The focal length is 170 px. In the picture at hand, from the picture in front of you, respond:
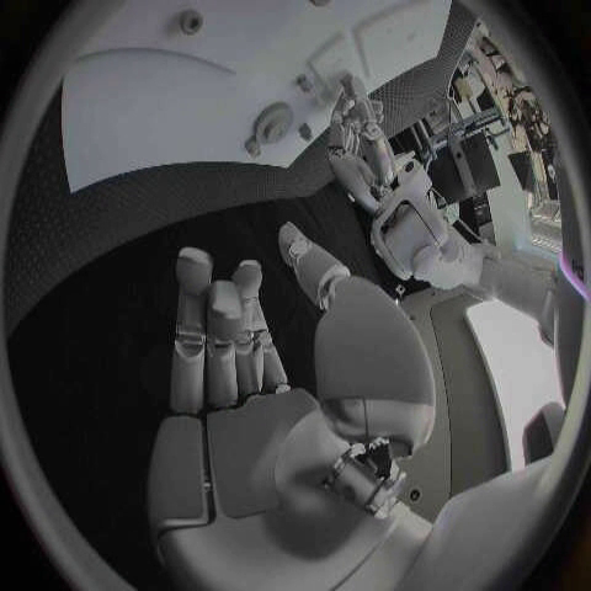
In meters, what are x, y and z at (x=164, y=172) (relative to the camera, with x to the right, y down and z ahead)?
(-0.158, -0.122, 0.149)

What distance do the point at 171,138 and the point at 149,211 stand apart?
0.367ft

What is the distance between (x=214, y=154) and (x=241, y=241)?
54.3 cm

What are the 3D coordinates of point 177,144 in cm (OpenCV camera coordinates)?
(-12.4, -13.3, 12.7)

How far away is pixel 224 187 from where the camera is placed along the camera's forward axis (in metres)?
0.280

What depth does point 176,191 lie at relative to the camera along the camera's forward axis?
194 mm

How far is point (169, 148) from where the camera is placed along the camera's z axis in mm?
123

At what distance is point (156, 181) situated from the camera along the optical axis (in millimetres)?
150

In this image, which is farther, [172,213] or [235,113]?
[172,213]

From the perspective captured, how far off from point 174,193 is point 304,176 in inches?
16.02

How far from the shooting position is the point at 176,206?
223mm

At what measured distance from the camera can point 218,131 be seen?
15.1 centimetres

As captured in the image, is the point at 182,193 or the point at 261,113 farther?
the point at 182,193

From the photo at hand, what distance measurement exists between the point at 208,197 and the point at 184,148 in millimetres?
138

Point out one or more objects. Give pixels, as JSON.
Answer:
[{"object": "white task board", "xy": [160, 86]}, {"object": "black textured tabletop", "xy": [111, 235]}]

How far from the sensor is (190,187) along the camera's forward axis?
0.211 metres

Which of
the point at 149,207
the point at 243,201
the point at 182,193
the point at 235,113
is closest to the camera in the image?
the point at 235,113

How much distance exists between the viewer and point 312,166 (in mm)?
439
